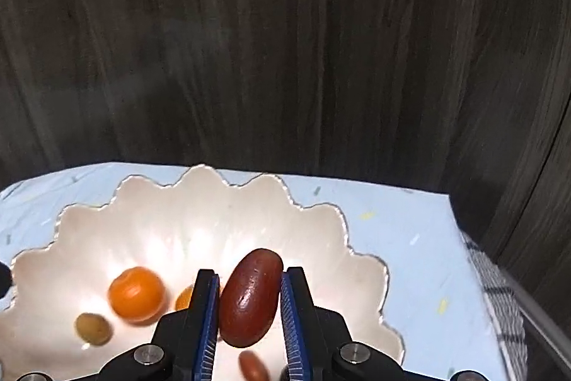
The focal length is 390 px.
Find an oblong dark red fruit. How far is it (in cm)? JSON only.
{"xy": [251, 306], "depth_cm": 11.3}
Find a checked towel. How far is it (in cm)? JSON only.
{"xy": [503, 311], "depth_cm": 27.3}
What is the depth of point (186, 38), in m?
0.485
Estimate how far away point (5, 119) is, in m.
0.436
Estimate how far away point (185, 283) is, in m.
0.324
